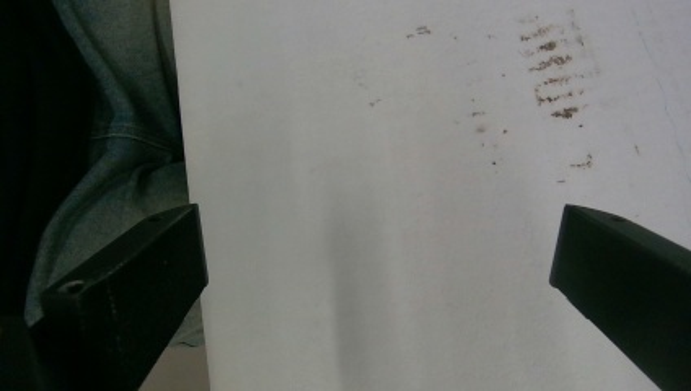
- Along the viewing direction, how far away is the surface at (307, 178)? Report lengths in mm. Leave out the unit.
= 216
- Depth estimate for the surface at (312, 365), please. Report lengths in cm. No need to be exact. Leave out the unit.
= 20
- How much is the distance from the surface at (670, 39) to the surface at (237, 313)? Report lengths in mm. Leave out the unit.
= 317
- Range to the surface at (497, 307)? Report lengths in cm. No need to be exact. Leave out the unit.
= 20
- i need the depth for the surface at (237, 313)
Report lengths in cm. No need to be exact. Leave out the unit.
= 20
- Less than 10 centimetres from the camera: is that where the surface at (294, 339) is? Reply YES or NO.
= NO.
